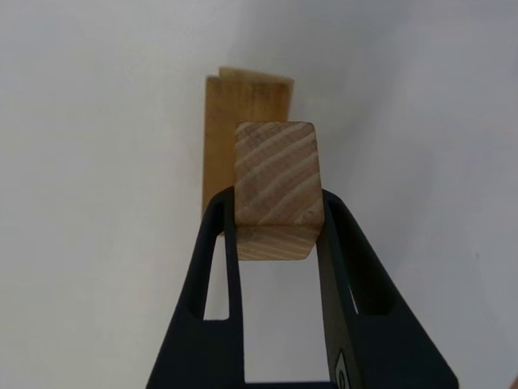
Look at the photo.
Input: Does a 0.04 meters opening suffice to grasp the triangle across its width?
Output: yes
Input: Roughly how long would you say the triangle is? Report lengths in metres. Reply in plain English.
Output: From one end to the other, the triangle is roughly 0.04 meters.
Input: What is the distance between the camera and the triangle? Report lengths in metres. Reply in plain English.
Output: The camera sees the triangle at a depth of 0.11 meters.
